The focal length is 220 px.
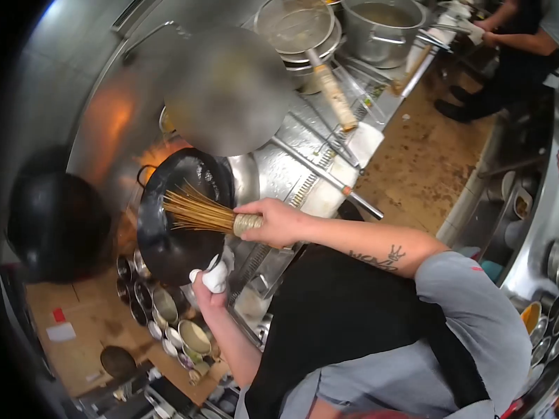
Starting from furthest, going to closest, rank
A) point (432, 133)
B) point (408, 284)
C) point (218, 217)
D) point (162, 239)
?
point (432, 133)
point (162, 239)
point (218, 217)
point (408, 284)

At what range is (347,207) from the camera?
1.30m

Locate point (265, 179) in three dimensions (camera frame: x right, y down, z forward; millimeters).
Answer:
(-50, -107, 779)

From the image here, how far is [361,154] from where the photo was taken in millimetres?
609

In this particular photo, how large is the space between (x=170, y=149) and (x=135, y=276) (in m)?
0.62

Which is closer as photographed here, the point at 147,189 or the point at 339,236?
the point at 339,236

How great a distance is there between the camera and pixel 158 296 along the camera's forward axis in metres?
0.81

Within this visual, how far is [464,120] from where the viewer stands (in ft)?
3.23

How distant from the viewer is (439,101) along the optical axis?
1026 mm

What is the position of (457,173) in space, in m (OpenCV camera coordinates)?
(1.177, -0.246, 1.057)

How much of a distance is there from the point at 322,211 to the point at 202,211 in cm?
37.4

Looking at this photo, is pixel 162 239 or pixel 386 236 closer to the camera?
pixel 386 236

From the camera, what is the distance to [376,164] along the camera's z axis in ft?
4.13

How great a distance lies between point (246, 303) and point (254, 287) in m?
0.10

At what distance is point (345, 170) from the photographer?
2.088 ft

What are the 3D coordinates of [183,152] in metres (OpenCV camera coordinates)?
(-0.341, -0.193, 0.683)

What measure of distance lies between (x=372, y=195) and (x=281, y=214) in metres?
1.06

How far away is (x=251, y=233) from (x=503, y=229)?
1151mm

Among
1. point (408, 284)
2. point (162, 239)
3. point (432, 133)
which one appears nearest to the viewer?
point (408, 284)

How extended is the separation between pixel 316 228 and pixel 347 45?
71.4 centimetres

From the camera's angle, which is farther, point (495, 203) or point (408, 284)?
point (495, 203)

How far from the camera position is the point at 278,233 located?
35.2 cm

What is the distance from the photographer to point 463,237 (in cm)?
93.2
